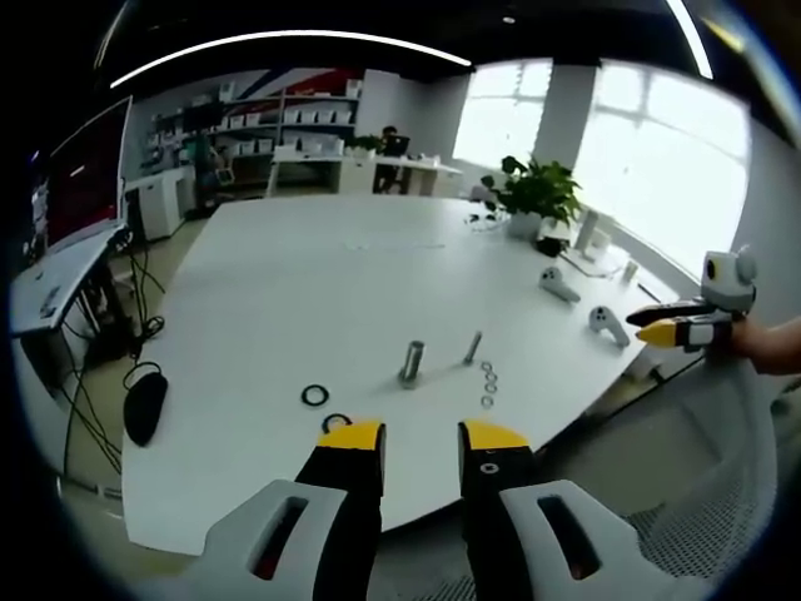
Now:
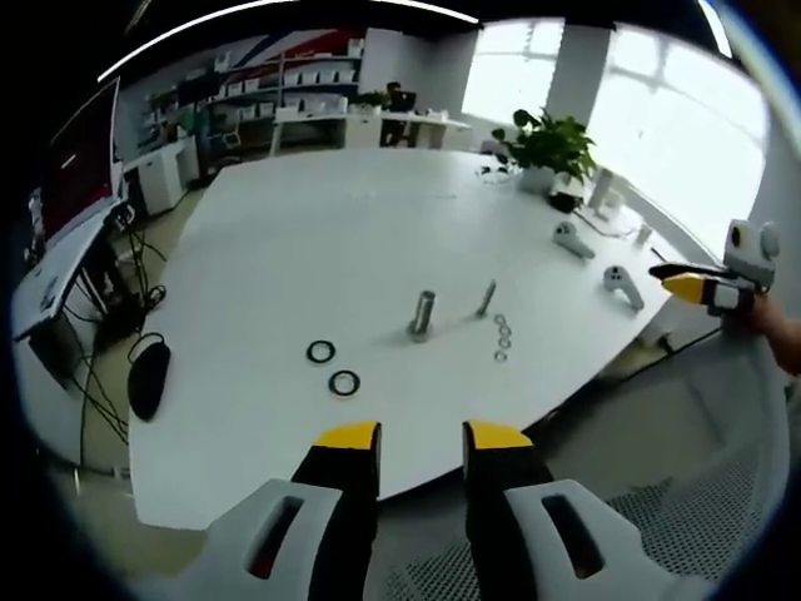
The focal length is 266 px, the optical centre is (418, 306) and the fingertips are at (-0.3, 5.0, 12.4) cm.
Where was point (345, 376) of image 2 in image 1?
[337, 419]
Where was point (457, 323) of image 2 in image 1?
[445, 371]
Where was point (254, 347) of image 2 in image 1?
[249, 387]
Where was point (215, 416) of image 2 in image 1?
[210, 449]
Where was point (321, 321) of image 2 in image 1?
[314, 366]
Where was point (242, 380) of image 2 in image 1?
[237, 417]
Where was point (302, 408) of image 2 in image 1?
[296, 448]
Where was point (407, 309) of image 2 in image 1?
[397, 358]
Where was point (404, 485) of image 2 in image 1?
[402, 519]
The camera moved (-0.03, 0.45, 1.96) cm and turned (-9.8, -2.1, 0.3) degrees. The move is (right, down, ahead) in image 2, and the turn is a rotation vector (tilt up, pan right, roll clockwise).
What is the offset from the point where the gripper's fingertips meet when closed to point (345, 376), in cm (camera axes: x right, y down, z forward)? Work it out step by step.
Match in image 1: (337, 419)
Lens distortion: small
With the camera's turn undone = (337, 419) rotated by (9.8, 2.1, -0.3) degrees = (352, 368)
Shift in y = 368 − 376 = -8 px, too small to triangulate
Depth ≈ 28.3 cm
Right of the camera ≈ -8.2 cm
Down from the camera ≈ 7.9 cm
Offset = (right, down, depth) − fingertips = (-8.2, 7.9, 28.3) − (-0.3, 5.0, 12.4) = (-7.9, 2.9, 15.9) cm
Would the fingertips close on that exact spot? no
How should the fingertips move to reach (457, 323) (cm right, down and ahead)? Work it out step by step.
Match in image 1: (445, 371)
Lens distortion: small
With the camera's turn undone = (445, 371) rotated by (9.8, 2.1, -0.3) degrees = (454, 324)
Shift in x = 454 − 457 = -3 px, too small to triangulate
Depth ≈ 36.5 cm
Right of the camera = (x − centre x) × depth ÷ focal length = (457 − 418) × 36.5 ÷ 266 = 5.4 cm
Down from the camera = (y − centre y) × depth ÷ focal length = (323 − 306) × 36.5 ÷ 266 = 2.3 cm
Offset = (right, down, depth) − fingertips = (5.4, 2.3, 36.5) − (-0.3, 5.0, 12.4) = (5.7, -2.7, 24.1) cm
Would the fingertips close on that exact spot? no
